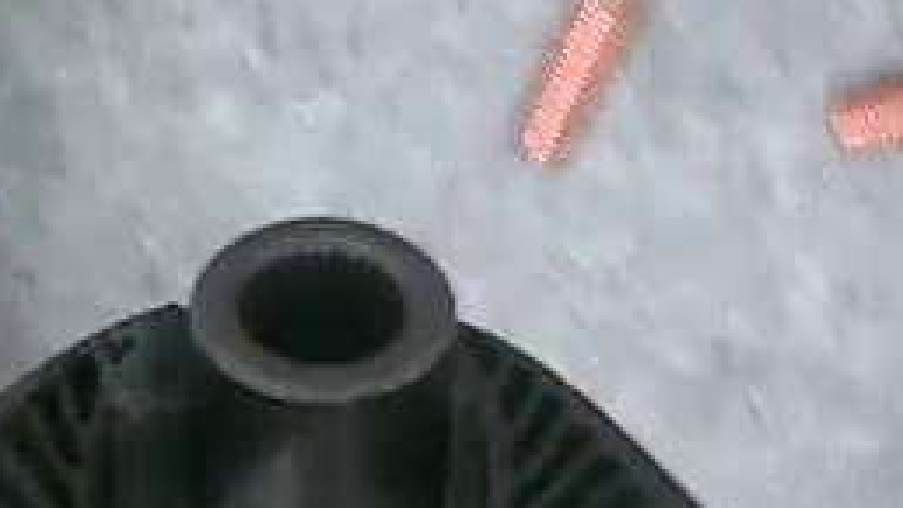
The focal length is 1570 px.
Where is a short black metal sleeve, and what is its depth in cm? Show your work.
Location: (323, 324)
Edges: (208, 467), (442, 467)
Apparent span = 442 - 208 = 234 px
Physical span ≈ 1.8 cm
Distance from the camera = focal length × physical span / apparent span = 1570 × 1.8 / 234 = 12.1 cm
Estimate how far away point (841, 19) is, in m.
0.236
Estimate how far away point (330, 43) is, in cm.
24.4
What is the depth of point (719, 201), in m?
0.245
